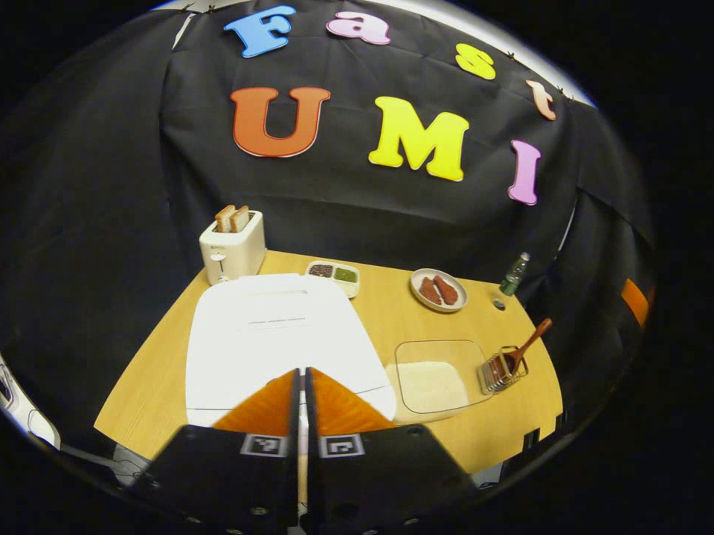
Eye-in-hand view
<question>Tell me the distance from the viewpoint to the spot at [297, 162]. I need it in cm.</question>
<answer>65.0 cm</answer>
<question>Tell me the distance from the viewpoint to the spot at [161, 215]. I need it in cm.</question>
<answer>59.2 cm</answer>
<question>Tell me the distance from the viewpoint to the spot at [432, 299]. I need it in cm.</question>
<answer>62.3 cm</answer>
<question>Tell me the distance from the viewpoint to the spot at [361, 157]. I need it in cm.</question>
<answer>66.5 cm</answer>
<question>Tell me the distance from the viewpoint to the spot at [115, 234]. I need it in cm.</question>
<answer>42.8 cm</answer>
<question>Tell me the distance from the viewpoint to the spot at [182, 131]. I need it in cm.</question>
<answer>49.0 cm</answer>
